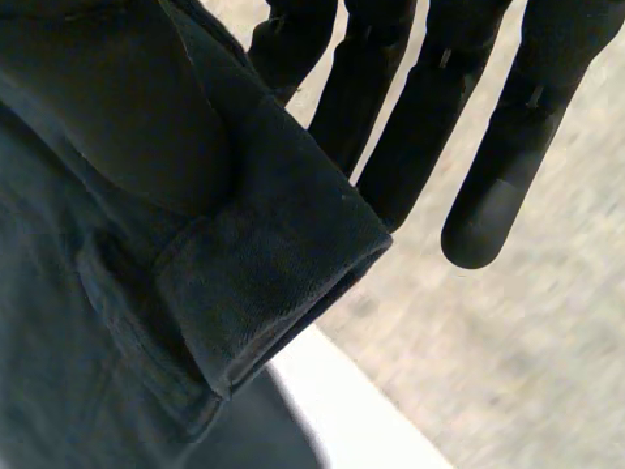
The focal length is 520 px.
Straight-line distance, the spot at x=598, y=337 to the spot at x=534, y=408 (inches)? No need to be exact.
~5 in
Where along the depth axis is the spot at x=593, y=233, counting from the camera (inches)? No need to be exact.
~23 in
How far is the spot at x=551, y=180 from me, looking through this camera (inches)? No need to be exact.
~24 in
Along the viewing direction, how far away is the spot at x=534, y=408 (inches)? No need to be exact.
~24 in
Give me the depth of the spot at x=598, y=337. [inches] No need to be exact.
~23 in
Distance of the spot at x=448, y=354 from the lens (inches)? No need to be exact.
~26 in
